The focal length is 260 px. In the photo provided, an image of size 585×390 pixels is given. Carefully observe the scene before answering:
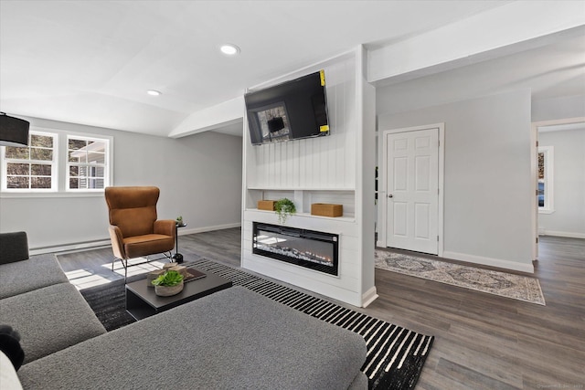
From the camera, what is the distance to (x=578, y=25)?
167 centimetres

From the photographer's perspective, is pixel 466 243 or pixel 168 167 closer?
pixel 466 243

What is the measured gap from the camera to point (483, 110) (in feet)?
12.2

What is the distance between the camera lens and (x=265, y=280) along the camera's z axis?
122 inches

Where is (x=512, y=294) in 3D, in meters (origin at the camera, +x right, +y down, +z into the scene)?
(2.25, 1.02, 2.66)

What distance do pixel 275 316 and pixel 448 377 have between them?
114 centimetres

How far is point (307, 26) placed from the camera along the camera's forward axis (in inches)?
84.5

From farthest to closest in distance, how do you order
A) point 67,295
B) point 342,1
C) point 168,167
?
point 168,167 > point 342,1 > point 67,295

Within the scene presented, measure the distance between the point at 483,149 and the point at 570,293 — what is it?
199 cm

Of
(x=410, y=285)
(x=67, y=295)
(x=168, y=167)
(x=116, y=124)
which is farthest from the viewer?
(x=168, y=167)

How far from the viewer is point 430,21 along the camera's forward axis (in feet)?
6.72

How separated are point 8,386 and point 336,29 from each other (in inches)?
104

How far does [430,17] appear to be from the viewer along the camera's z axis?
6.58 feet

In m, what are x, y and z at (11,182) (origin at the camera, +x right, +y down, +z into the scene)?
(-4.40, -0.20, 4.08)

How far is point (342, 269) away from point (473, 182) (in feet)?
8.75

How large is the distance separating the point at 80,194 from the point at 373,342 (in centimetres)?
525

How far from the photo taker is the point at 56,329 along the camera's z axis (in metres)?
1.21

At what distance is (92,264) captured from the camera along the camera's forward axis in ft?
12.1

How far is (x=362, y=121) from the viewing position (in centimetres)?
248

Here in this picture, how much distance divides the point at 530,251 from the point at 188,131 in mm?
5707

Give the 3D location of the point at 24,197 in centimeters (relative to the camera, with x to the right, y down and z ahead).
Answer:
(-422, 4, 410)

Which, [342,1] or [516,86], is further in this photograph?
[516,86]

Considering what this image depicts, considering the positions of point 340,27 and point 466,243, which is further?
point 466,243
